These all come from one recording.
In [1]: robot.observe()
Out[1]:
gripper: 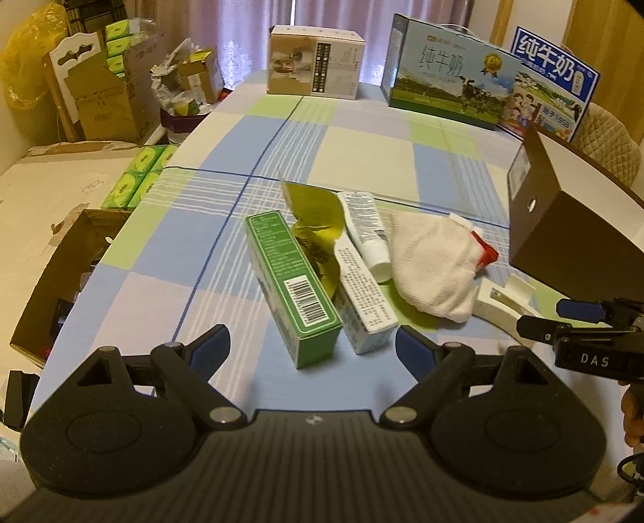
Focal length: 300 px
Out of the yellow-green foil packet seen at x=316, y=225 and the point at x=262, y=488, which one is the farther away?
yellow-green foil packet seen at x=316, y=225

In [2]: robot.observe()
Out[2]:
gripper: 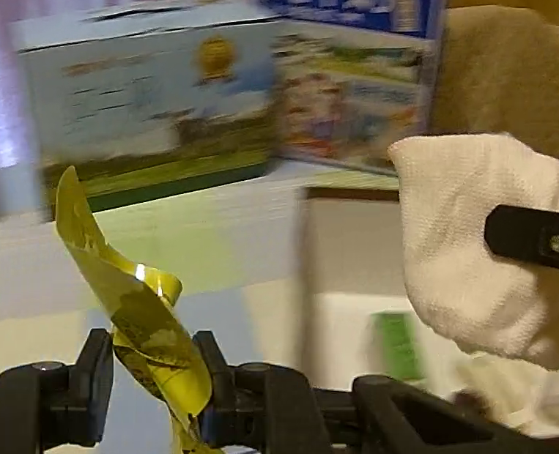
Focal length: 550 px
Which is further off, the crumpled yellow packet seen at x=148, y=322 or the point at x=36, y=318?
point at x=36, y=318

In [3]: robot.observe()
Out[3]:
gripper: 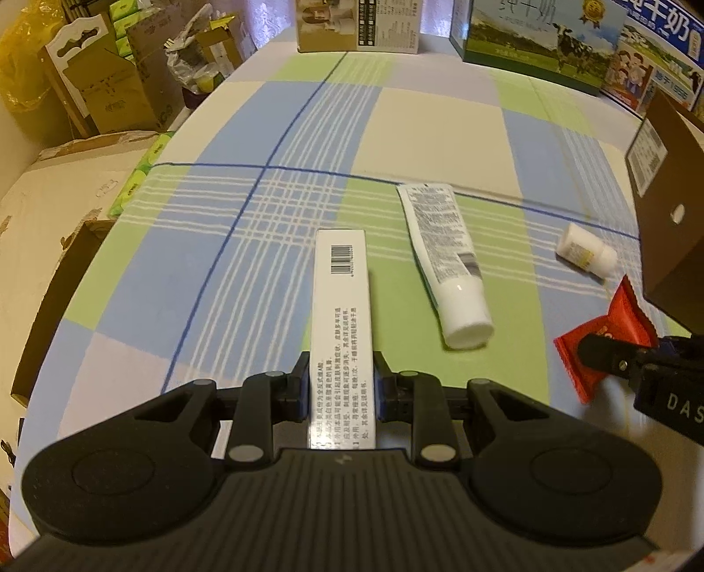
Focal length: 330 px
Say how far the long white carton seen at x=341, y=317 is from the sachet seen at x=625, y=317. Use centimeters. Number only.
15.7

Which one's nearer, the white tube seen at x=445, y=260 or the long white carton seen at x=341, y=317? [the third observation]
long white carton

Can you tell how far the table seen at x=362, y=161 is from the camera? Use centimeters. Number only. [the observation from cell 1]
41.4

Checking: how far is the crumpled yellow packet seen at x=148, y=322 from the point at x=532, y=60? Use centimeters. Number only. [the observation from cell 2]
90.0

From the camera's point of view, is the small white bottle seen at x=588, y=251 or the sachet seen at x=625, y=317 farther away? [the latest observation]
small white bottle

